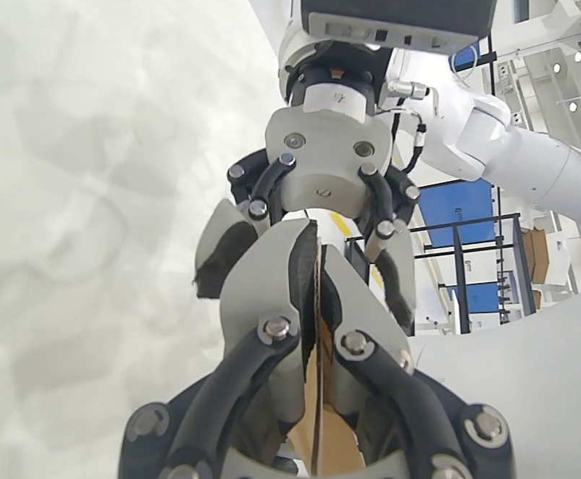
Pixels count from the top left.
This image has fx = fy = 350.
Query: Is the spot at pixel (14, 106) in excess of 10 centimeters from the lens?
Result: yes
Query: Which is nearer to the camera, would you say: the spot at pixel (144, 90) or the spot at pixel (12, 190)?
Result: the spot at pixel (12, 190)
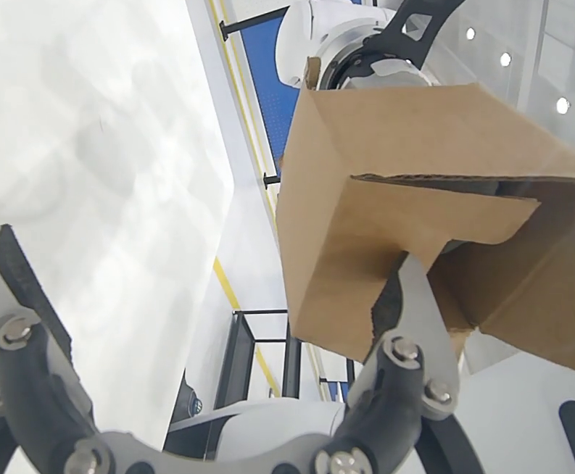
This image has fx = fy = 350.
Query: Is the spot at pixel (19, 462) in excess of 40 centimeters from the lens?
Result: no
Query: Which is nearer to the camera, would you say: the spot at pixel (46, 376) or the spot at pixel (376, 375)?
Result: the spot at pixel (46, 376)
